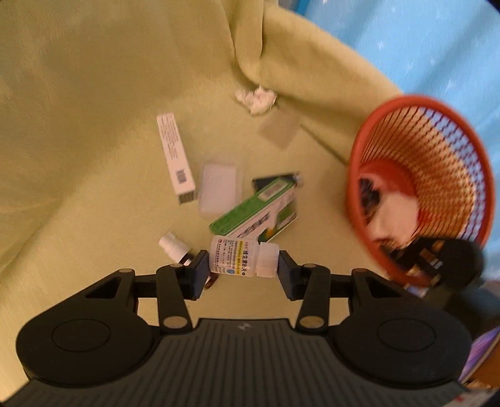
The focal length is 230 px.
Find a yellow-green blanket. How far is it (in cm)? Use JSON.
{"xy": [94, 94], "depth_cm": 18.5}
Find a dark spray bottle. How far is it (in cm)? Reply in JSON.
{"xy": [175, 249], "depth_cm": 28.5}
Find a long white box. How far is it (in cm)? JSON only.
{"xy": [176, 157], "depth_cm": 29.3}
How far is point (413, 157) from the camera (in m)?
0.322
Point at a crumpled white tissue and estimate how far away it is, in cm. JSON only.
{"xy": [258, 99], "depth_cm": 38.4}
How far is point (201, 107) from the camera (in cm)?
36.9
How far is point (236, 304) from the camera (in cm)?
29.6
